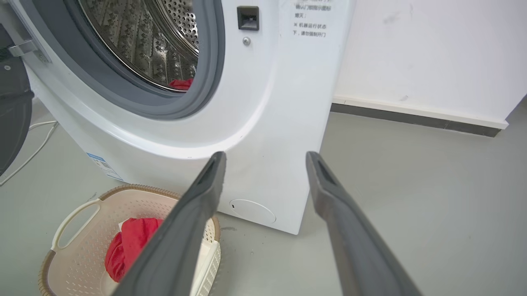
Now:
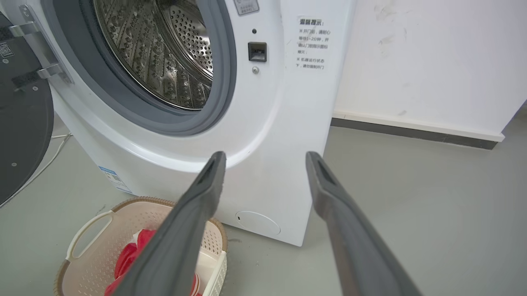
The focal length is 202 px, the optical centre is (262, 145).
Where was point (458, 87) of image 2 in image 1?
[463, 71]
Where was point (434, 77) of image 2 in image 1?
[440, 60]
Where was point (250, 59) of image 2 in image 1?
[240, 27]
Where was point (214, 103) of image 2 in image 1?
[201, 82]
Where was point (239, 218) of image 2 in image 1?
[233, 206]
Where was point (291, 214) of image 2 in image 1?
[287, 203]
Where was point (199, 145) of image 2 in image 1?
[188, 129]
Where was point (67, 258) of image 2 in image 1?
[52, 248]
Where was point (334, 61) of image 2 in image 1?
[337, 26]
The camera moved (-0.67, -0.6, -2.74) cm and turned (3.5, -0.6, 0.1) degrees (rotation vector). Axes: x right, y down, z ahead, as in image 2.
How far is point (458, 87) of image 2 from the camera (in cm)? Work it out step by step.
In image 1: (463, 71)
Lens distortion: too large to triangulate
Estimated depth ≈ 67.3 cm
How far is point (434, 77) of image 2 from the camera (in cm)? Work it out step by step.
In image 1: (440, 60)
Lens distortion: too large to triangulate
Estimated depth ≈ 68.2 cm
